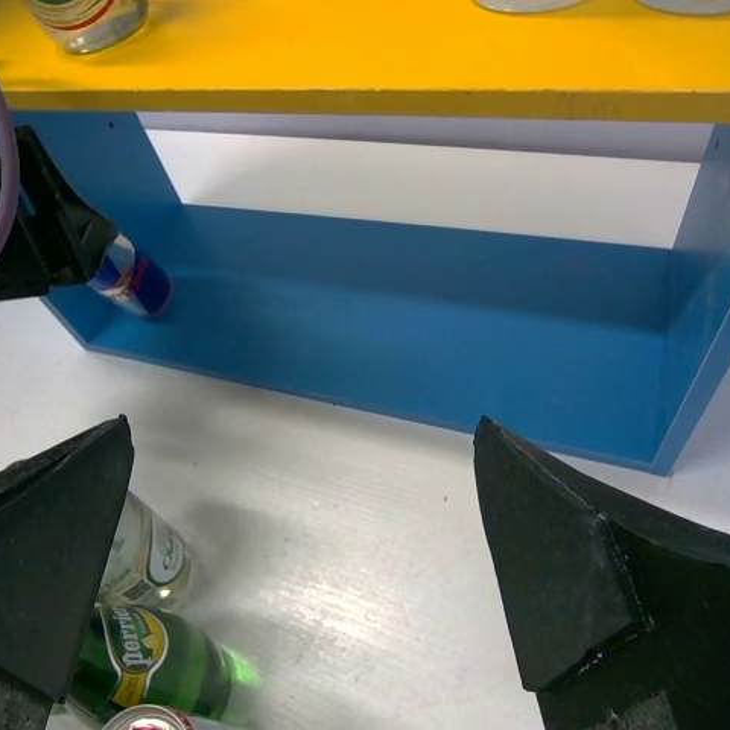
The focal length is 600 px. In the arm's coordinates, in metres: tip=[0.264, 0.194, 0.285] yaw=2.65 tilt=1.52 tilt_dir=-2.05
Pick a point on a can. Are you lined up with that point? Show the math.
Can: pixel (148, 566)
Where the gripper would land if lowered vertically: (426, 654)
Offset right in the image: about -0.158 m
Offset up in the image: about 0.043 m
Image right, in the arm's axes = (cos(yaw), sin(yaw)) = (cos(2.65), sin(2.65)) = (-0.882, 0.472)
Image up, in the arm's axes = (-sin(yaw), cos(yaw)) = (-0.472, -0.882)
Move = offset right * image right + offset up * image up = -0.158 * (-0.882, 0.472) + 0.043 * (-0.472, -0.882) = (0.119, -0.113) m
Goal = tip + move = (0.264, 0.194) + (0.119, -0.113) = (0.383, 0.081) m
Distance to move = sqrt(0.119^2 + (-0.113)^2) = 0.164 m
Lined up (within 0.02 m)? 0.164 >= 0.02, so no
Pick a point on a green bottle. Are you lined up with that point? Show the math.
Green bottle: pixel (142, 657)
Where the gripper would land if lowered vertically: (426, 654)
Offset right in the image: about -0.127 m
Offset up in the image: about -0.018 m
Image right, in the arm's axes = (cos(yaw), sin(yaw)) = (cos(2.65), sin(2.65)) = (-0.882, 0.472)
Image up, in the arm's axes = (-sin(yaw), cos(yaw)) = (-0.472, -0.882)
Move = offset right * image right + offset up * image up = -0.127 * (-0.882, 0.472) + (-0.018) * (-0.472, -0.882) = (0.121, -0.044) m
Goal = tip + move = (0.264, 0.194) + (0.121, -0.044) = (0.385, 0.150) m
Distance to move = sqrt(0.121^2 + (-0.044)^2) = 0.129 m
Lined up (within 0.02 m)? 0.129 >= 0.02, so no
